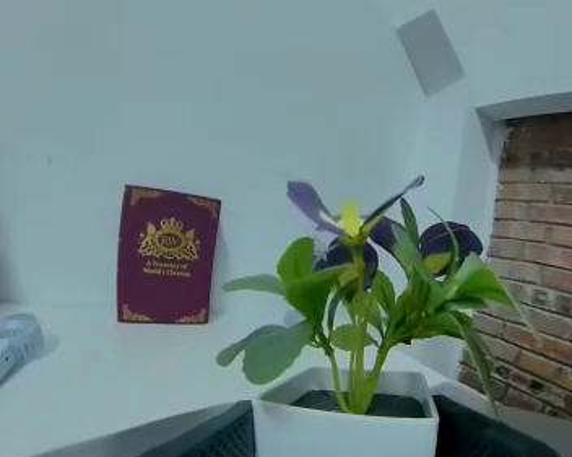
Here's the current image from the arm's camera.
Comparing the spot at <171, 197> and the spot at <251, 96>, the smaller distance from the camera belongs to the spot at <171, 197>.
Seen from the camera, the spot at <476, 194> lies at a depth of 559 mm.
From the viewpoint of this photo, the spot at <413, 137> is 653 mm away.
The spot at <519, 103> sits 451 mm from the camera.
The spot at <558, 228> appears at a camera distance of 395 mm.
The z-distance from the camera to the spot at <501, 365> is 432 mm.
